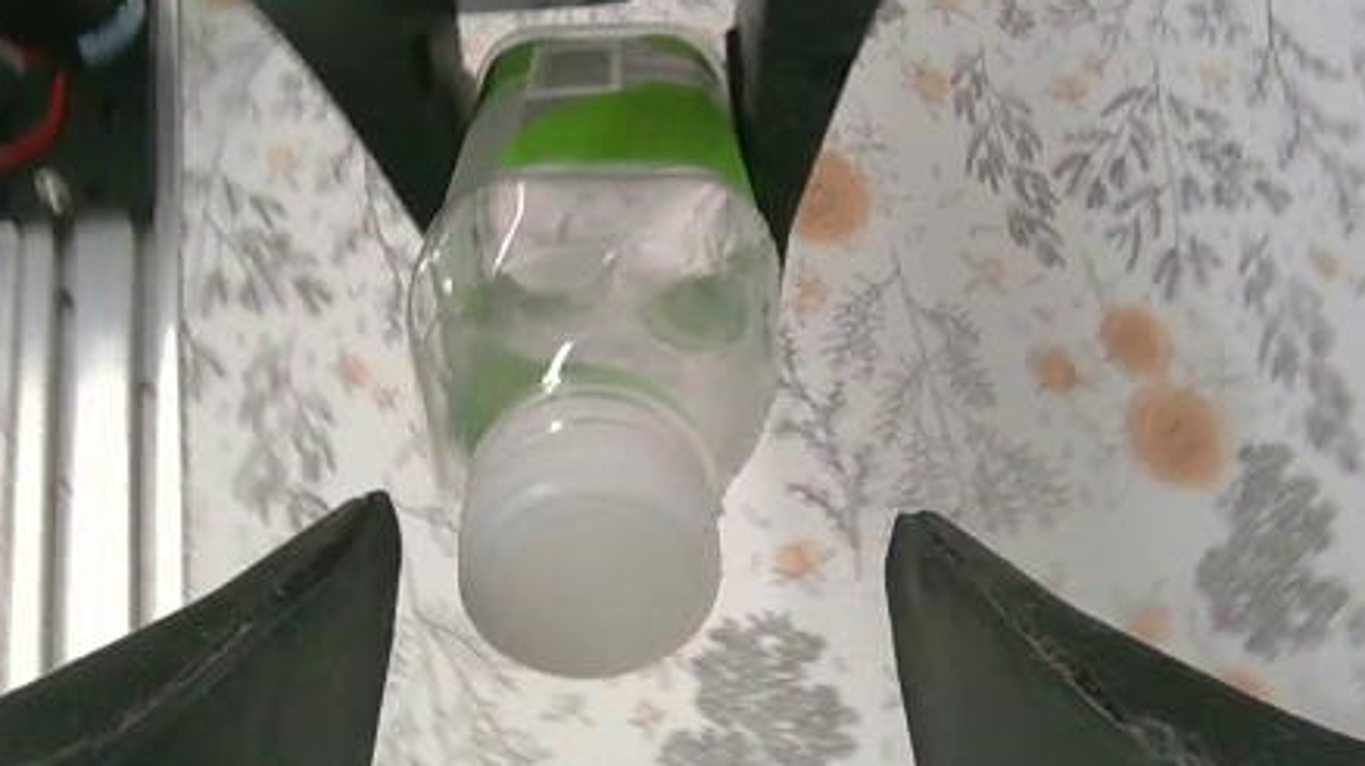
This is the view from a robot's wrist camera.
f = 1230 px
**Looking at this photo, what's the depth of the white cap near x=584, y=555?**
5.8 inches

**How far is it from the white cap near x=584, y=555 over to the bottle near x=590, y=260?**
2.0 inches

**What's the grasp width for the bottle near x=590, y=260?**
2.2 inches

